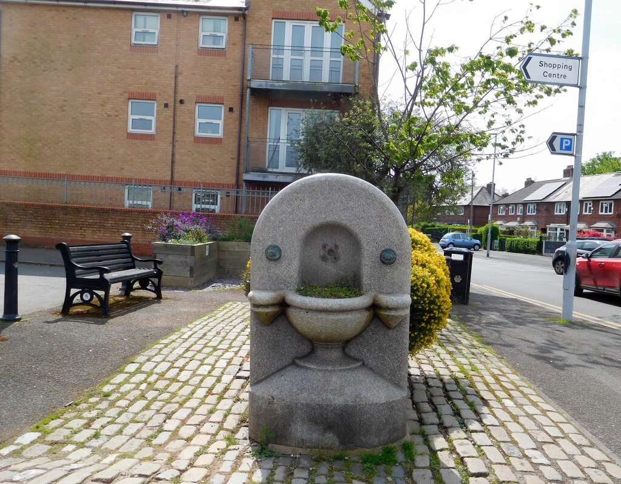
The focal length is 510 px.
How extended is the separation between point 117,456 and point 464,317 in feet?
22.7

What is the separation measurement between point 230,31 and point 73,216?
929cm

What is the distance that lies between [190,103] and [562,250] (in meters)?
16.5

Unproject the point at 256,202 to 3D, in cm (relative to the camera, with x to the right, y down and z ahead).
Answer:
(-184, -134, 1725)

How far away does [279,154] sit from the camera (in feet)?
62.4

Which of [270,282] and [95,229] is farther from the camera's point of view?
[95,229]

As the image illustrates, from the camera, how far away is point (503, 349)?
6652 millimetres

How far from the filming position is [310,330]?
11.3 feet

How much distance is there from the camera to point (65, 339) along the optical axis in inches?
223

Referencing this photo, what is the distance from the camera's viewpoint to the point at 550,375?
5566 mm

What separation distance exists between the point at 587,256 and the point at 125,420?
1326 centimetres

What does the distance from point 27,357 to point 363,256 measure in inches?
142

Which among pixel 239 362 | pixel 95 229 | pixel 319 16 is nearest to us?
pixel 239 362

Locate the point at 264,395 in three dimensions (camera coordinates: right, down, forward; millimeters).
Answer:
(-312, 1043, 3473)

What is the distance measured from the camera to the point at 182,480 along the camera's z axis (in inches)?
119

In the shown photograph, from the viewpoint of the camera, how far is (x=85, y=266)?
23.9 feet

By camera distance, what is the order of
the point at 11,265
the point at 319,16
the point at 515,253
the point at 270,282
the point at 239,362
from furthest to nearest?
the point at 515,253 > the point at 319,16 > the point at 11,265 > the point at 239,362 > the point at 270,282

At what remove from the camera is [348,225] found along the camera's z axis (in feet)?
11.8

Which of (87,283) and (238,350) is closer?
(238,350)

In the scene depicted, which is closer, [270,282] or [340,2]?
[270,282]

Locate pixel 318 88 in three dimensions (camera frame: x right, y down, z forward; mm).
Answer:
(271, -5504, 18250)

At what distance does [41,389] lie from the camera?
4.33m

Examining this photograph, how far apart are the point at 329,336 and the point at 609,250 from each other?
12.5 metres
